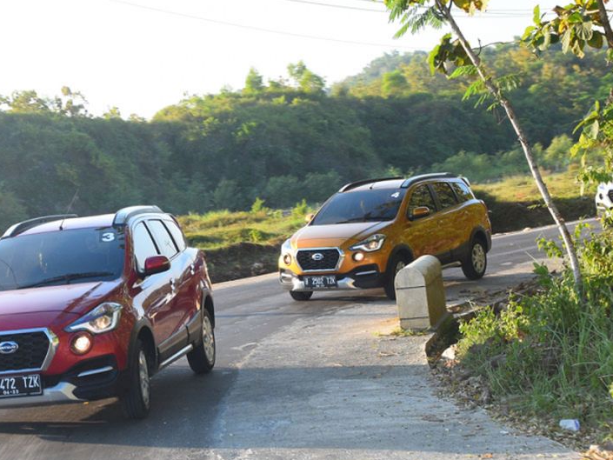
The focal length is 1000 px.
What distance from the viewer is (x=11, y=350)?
7.98 meters

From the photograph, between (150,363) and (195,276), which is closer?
(150,363)

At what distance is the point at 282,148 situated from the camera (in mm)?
69196

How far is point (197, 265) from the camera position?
11366 millimetres

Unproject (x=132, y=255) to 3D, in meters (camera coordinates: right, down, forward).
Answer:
(-1.64, 0.24, 9.37)

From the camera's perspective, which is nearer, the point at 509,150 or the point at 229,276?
the point at 229,276

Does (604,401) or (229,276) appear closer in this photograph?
(604,401)

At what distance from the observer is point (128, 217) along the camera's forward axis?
9882mm

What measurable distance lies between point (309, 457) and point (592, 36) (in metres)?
5.56

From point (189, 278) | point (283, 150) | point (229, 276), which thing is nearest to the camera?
point (189, 278)

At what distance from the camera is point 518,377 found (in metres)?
8.78

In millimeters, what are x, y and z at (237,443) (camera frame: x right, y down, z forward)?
(-529, 1646, 7704)

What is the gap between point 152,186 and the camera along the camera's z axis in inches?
2429

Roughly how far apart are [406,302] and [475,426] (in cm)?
470

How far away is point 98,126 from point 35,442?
5581cm

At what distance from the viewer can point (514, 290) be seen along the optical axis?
13894 mm

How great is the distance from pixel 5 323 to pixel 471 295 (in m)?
9.36

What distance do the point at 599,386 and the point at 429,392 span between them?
1746mm

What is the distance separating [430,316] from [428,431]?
4.67 metres

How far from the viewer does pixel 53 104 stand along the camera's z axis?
62.9m

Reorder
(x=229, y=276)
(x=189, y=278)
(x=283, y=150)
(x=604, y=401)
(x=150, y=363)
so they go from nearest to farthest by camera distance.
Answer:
(x=604, y=401), (x=150, y=363), (x=189, y=278), (x=229, y=276), (x=283, y=150)

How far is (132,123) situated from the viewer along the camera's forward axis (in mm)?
65657

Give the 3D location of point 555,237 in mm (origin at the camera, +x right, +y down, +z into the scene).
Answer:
(6272, 196, 25862)
